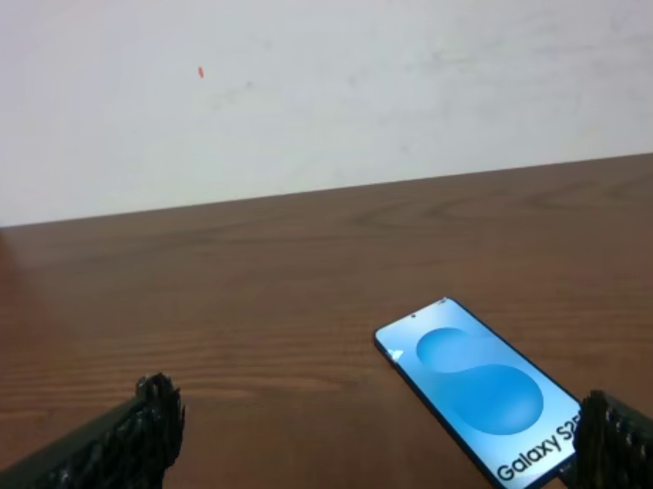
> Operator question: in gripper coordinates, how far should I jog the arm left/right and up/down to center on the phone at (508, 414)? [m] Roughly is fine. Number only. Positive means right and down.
0.08, 0.13
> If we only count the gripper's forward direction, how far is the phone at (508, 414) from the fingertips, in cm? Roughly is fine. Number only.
13
